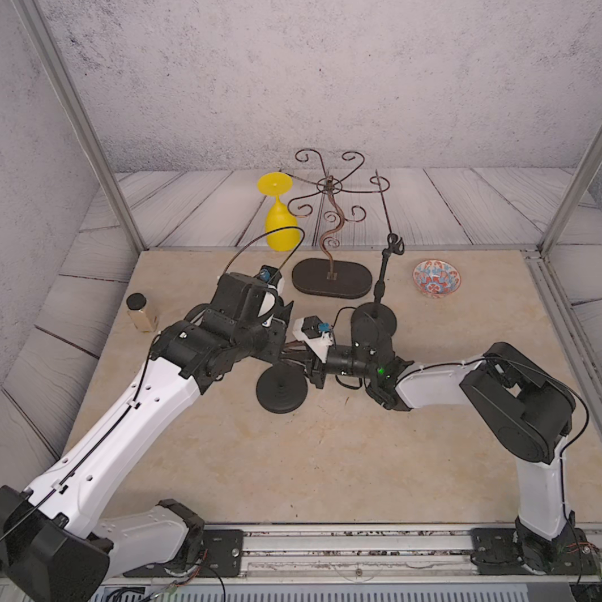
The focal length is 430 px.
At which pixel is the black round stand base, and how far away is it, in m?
(374, 322), 0.742 m
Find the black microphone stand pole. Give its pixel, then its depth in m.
(380, 283), 0.966 m
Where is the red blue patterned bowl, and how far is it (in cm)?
(435, 278), 114.9 cm
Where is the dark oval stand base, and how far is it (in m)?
(352, 280), 1.170 m
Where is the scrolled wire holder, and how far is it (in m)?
(333, 184), 0.920 m
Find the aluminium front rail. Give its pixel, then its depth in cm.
(280, 555), 75.6 cm
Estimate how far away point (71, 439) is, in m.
0.890
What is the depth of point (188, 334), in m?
0.522
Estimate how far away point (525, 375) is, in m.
0.545
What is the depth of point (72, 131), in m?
0.956
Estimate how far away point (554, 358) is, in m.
1.010
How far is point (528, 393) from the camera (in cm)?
54.5
